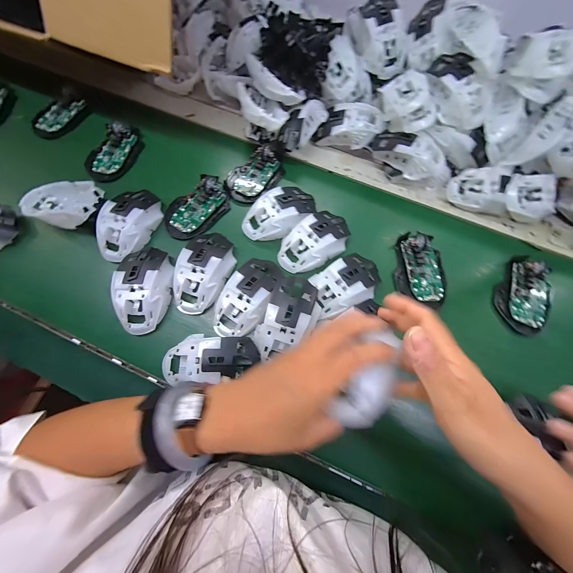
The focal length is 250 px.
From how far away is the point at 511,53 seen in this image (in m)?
0.36

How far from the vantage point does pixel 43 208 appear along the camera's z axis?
0.34m

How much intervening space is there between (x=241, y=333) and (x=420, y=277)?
10.24 inches

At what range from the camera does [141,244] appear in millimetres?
351

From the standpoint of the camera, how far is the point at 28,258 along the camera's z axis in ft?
1.24

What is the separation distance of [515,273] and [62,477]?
553 millimetres

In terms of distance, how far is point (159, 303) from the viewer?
313 mm

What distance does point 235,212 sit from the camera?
0.39m

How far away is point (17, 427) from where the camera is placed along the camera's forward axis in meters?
0.21

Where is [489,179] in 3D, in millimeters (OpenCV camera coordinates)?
(303, -159, 368)

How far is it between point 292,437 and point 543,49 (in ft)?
1.73

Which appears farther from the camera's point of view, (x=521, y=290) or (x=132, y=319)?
(x=521, y=290)

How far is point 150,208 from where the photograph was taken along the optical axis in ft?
1.17

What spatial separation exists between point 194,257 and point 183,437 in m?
0.21

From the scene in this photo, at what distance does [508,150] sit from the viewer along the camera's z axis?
13.83 inches

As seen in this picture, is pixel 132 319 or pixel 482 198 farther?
pixel 482 198

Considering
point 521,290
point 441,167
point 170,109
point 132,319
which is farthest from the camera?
point 170,109

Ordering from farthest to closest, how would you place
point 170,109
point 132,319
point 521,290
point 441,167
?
1. point 170,109
2. point 441,167
3. point 521,290
4. point 132,319

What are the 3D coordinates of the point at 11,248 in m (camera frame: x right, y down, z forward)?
(-0.396, -0.055, 0.357)

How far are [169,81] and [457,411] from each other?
0.61 meters

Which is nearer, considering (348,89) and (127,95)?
(348,89)

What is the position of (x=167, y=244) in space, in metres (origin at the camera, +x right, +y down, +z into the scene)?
(-0.172, -0.061, 0.358)
